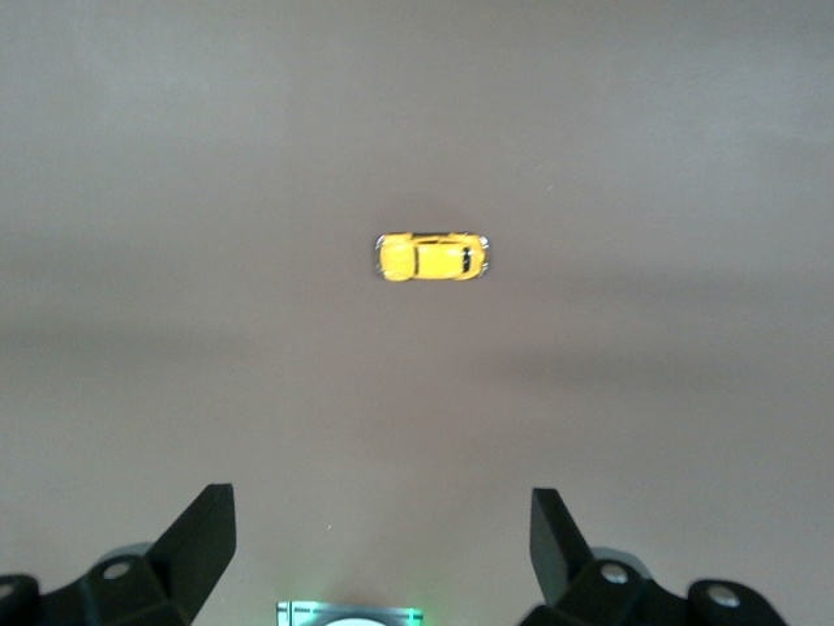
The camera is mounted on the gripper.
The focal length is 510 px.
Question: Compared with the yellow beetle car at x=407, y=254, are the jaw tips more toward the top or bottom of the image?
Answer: bottom

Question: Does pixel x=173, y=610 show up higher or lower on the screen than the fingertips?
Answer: lower

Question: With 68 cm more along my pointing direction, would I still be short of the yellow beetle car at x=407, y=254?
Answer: no

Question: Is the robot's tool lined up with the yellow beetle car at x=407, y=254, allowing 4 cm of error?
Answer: no

